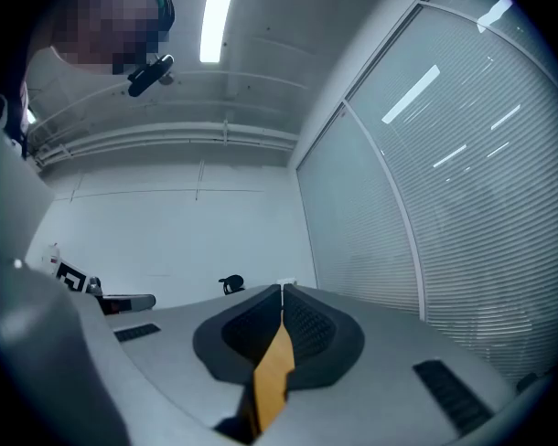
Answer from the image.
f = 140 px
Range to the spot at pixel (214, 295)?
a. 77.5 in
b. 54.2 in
b
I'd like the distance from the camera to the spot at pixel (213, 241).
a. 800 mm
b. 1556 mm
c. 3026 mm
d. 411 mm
b
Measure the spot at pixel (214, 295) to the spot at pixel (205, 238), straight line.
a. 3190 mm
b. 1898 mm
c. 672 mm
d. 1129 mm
c
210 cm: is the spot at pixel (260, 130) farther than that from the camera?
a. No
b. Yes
a
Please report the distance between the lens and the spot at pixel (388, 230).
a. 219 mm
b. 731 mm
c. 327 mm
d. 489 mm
b
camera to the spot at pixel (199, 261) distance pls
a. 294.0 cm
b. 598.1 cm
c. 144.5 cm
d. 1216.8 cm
c
